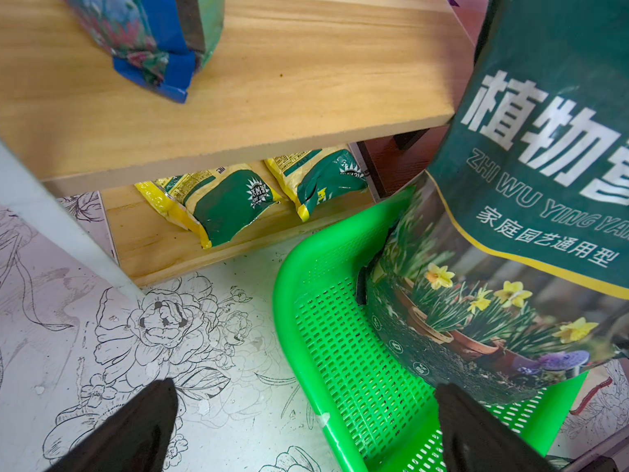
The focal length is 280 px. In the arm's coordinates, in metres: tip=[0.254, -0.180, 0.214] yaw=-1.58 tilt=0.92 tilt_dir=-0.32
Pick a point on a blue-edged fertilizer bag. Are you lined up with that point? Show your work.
Blue-edged fertilizer bag: pixel (154, 38)
Where the gripper would land, going straight down: (228, 376)
Offset right in the image ≈ -0.065 m
Offset up in the image ≈ 0.108 m
Image right, in the arm's axes = (cos(yaw), sin(yaw)) = (cos(-1.58), sin(-1.58)) = (-0.009, -1.000)
Image up, in the arm's axes = (-sin(yaw), cos(yaw)) = (1.000, -0.009)
Move = offset right · image right + offset up · image up = -0.065 · (-0.009, -1.000) + 0.108 · (1.000, -0.009) = (0.109, 0.064) m
New position = tip + move = (0.254, -0.180) + (0.109, 0.064) = (0.363, -0.116) m
Distance to move = √(0.109² + 0.064²) = 0.126 m
Lined up (within 0.02 m)? 0.126 ≥ 0.02, so no
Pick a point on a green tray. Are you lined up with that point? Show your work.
Green tray: pixel (287, 305)
Where the gripper would land, going straight down: (228, 376)
Offset right in the image ≈ 0.027 m
Offset up in the image ≈ 0.049 m
Image right, in the arm's axes = (cos(yaw), sin(yaw)) = (cos(-1.58), sin(-1.58)) = (-0.009, -1.000)
Image up, in the arm's axes = (-sin(yaw), cos(yaw)) = (1.000, -0.009)
Move = offset right · image right + offset up · image up = 0.027 · (-0.009, -1.000) + 0.049 · (1.000, -0.009) = (0.049, -0.027) m
New position = tip + move = (0.254, -0.180) + (0.049, -0.027) = (0.303, -0.207) m
Distance to move = √(0.049² + (-0.027)²) = 0.056 m
Lined up (within 0.02 m)? 0.056 ≥ 0.02, so no
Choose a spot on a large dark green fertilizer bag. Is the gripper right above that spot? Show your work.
Large dark green fertilizer bag: pixel (563, 170)
Where the gripper would land, going straight down: (228, 376)
Offset right in the image ≈ 0.125 m
Offset up in the image ≈ 0.093 m
Image right, in the arm's axes = (cos(yaw), sin(yaw)) = (cos(-1.58), sin(-1.58)) = (-0.009, -1.000)
Image up, in the arm's axes = (-sin(yaw), cos(yaw)) = (1.000, -0.009)
Move = offset right · image right + offset up · image up = 0.125 · (-0.009, -1.000) + 0.093 · (1.000, -0.009) = (0.092, -0.126) m
New position = tip + move = (0.254, -0.180) + (0.092, -0.126) = (0.346, -0.306) m
Distance to move = √(0.092² + (-0.126)²) = 0.156 m
Lined up (within 0.02 m)? 0.156 ≥ 0.02, so no
